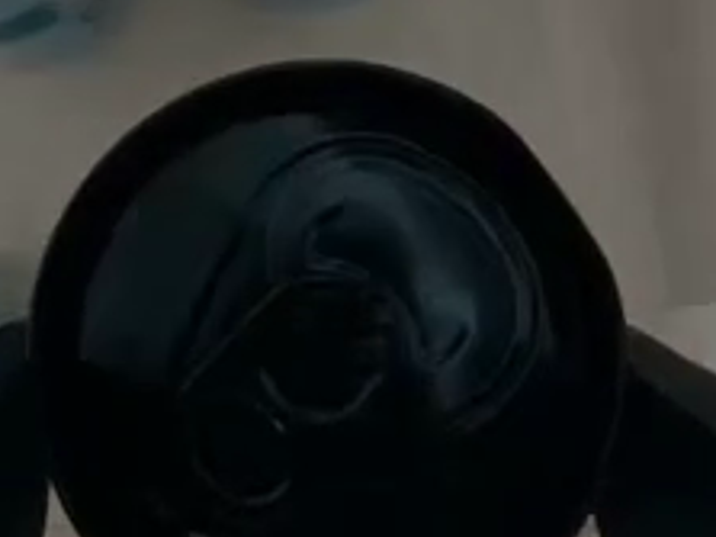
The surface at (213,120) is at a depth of 9.6 cm.
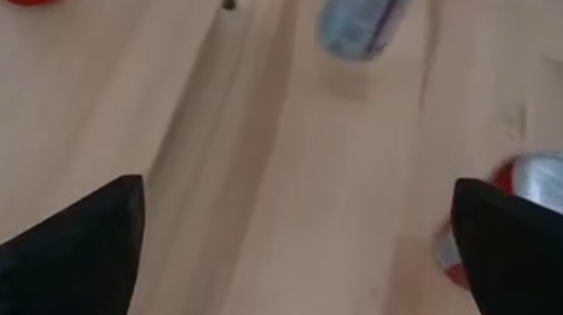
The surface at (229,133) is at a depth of 44.8 cm.
